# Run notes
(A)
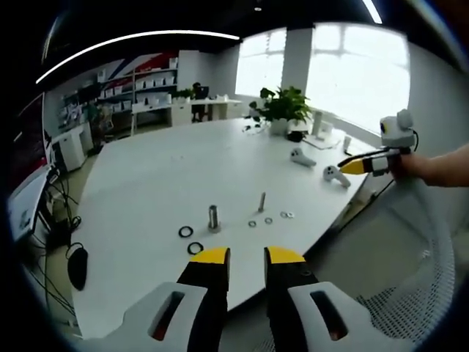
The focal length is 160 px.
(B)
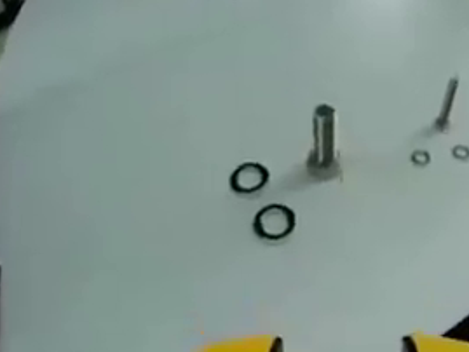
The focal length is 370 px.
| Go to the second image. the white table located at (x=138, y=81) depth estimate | 18.4 inches |
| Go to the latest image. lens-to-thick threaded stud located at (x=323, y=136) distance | 11.3 inches |
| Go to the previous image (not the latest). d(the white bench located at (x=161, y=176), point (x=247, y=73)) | 160.9 inches |
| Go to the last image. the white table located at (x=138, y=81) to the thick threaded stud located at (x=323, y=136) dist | 11.2 inches |
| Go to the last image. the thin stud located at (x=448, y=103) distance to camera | 11.9 inches |
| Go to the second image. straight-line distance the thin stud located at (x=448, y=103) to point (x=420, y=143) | 1.9 inches |
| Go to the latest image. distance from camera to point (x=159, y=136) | 15.5 inches |
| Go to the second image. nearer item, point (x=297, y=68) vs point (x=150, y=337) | Point (x=150, y=337) |
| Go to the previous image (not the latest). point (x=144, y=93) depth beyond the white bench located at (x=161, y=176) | 127.6 inches |
